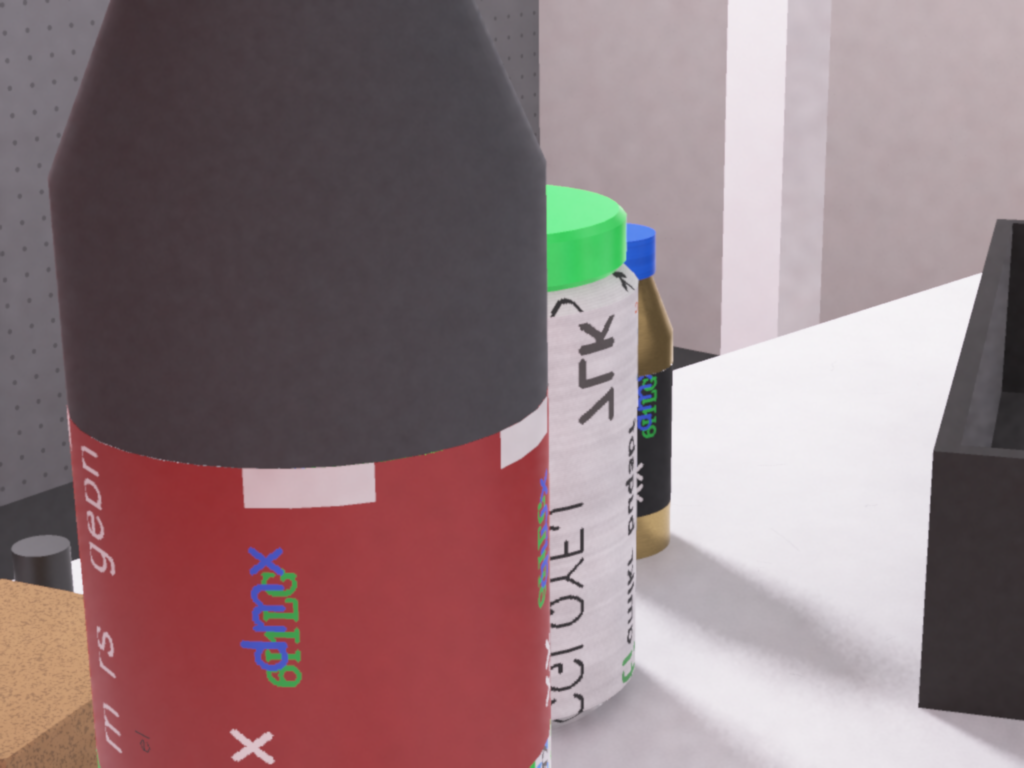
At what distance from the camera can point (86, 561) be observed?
0.944 ft

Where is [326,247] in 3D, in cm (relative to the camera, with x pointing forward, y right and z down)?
(25.2, -2.5, -1.9)

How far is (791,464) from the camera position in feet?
2.307

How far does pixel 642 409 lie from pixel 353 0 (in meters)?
0.356

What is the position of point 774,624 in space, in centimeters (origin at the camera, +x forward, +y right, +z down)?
(56.6, 8.0, 7.3)

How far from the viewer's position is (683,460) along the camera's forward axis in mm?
709

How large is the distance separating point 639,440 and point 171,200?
1.194ft

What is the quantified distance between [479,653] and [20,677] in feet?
0.811

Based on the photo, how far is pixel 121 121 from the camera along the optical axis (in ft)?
0.851

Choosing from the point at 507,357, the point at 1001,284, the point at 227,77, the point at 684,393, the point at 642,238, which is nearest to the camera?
the point at 227,77

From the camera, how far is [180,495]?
26.5 cm

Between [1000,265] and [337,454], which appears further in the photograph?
[1000,265]

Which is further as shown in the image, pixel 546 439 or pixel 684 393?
pixel 684 393

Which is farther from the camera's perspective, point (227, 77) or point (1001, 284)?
point (1001, 284)

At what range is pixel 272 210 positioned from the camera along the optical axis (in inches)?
9.85

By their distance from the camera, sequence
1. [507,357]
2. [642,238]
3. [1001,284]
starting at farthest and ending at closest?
[1001,284] → [642,238] → [507,357]

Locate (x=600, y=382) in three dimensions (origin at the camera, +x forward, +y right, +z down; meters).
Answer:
(0.477, 0.023, 0.000)

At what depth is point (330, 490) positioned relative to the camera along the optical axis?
0.262 m

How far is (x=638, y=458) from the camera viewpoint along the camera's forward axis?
1.986 ft

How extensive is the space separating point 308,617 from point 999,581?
27.9 cm

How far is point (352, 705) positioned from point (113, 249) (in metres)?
0.075

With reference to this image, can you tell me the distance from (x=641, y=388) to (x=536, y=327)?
0.319 meters

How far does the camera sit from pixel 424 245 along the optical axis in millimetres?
257
